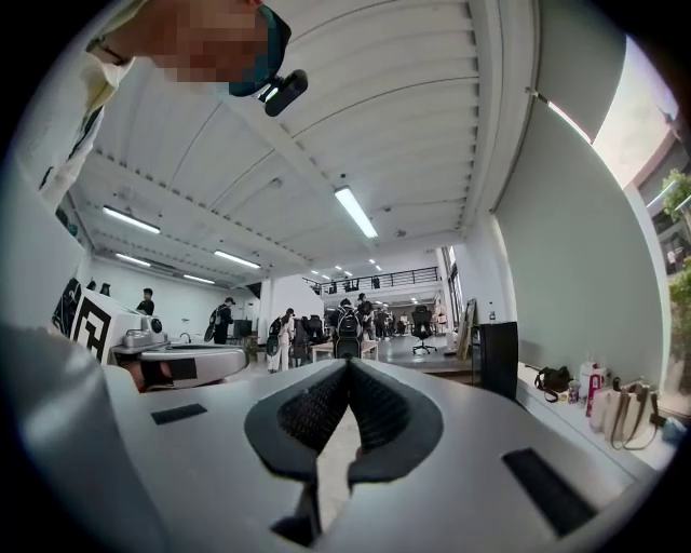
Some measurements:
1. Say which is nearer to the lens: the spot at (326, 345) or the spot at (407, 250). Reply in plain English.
Comparing how far the spot at (326, 345) and the spot at (407, 250) are from the camera, the nearer is the spot at (326, 345).
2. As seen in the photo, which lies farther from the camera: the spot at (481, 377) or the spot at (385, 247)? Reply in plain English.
Between the spot at (385, 247) and the spot at (481, 377), the one that lies farther from the camera is the spot at (385, 247).
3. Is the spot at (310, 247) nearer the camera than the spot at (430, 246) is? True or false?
false
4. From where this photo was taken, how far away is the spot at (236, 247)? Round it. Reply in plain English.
The spot at (236, 247) is at a depth of 12 feet.
